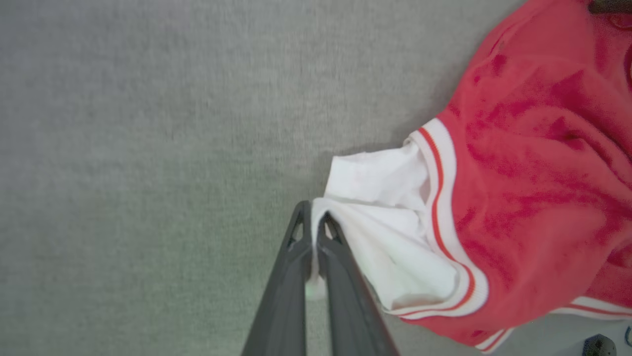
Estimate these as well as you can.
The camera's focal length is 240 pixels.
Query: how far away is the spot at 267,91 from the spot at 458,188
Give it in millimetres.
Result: My estimate is 115 mm.
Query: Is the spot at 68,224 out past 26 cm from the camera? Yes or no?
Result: No.
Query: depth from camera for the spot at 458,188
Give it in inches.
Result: Its depth is about 5.2 in.
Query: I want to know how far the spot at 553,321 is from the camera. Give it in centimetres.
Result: Depth: 17.8 cm.
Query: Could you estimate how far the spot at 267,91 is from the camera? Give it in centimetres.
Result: That's 12.3 cm.
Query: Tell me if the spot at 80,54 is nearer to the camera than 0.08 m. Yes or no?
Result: No.
